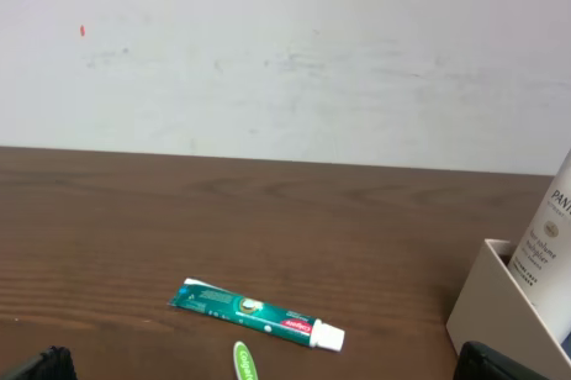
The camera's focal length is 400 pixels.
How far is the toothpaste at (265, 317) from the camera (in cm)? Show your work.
Actual size: about 14.0 cm
Opposite edges: (179, 291), (342, 340)
Apparent size = sqrt((342 - 179)^2 + (340 - 291)^2) = 170 px
Distance = focal length * actual size / apparent size = 400 * 14.0 / 170 = 32.9 cm
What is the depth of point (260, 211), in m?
0.485
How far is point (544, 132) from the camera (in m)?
0.608
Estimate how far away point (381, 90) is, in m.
0.567
